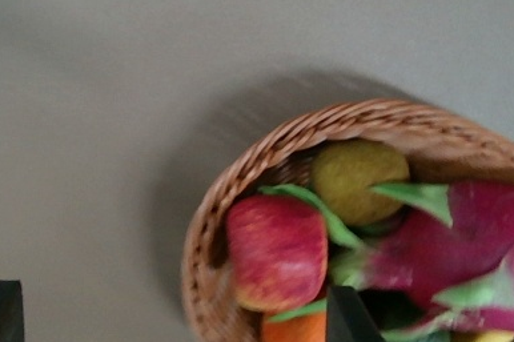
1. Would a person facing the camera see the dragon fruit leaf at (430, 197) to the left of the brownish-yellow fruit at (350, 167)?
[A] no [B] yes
B
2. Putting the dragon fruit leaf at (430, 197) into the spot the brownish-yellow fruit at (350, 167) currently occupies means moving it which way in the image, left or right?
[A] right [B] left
B
